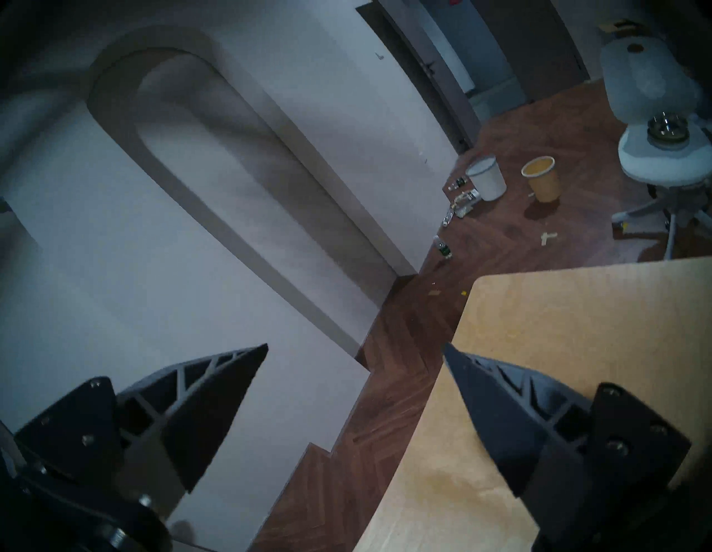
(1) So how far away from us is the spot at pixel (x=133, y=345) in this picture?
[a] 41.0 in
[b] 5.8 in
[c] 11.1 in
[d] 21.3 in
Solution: a
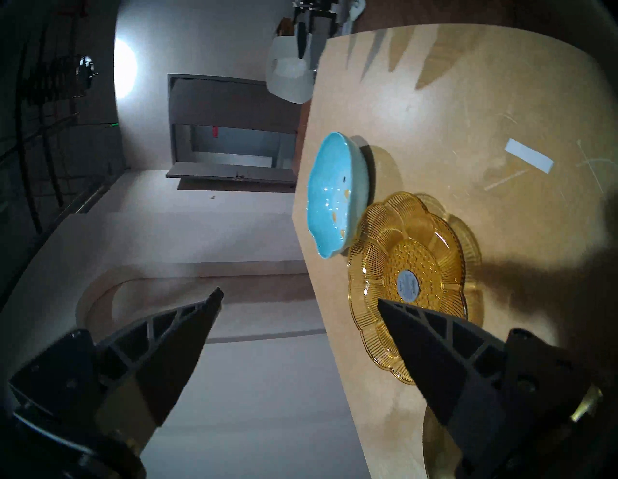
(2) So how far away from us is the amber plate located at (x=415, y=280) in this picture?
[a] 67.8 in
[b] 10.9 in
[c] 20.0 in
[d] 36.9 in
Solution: b
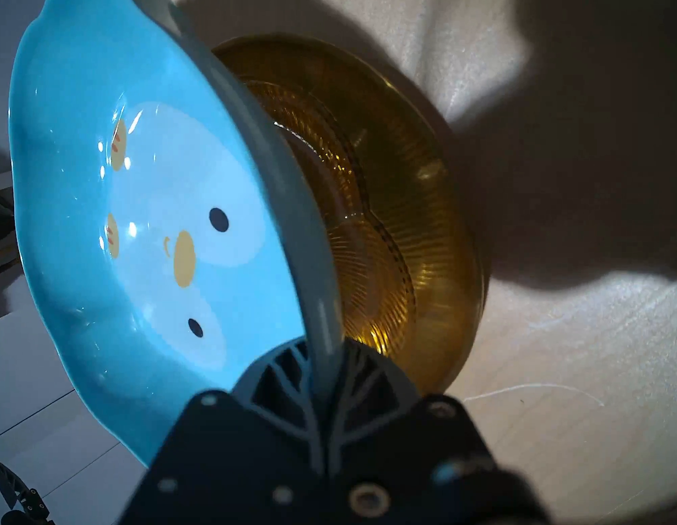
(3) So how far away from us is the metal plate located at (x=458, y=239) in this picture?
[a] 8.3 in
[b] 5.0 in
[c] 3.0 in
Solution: b
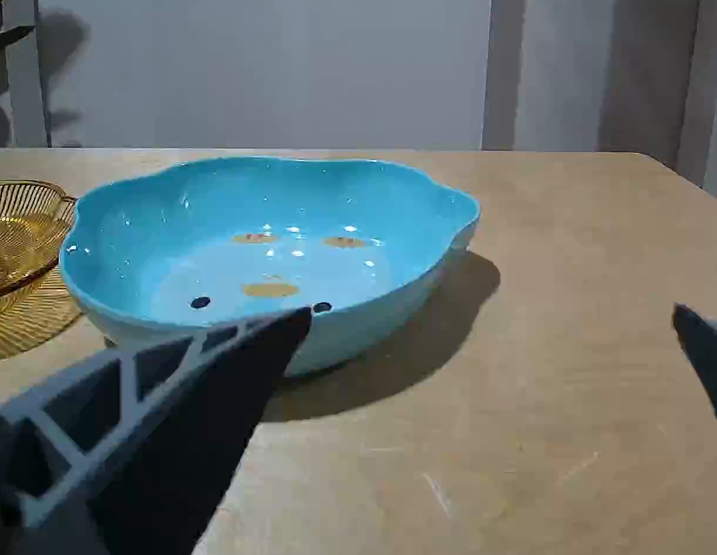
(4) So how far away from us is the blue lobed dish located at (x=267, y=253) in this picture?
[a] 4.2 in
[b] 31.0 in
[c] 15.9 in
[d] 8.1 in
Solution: c
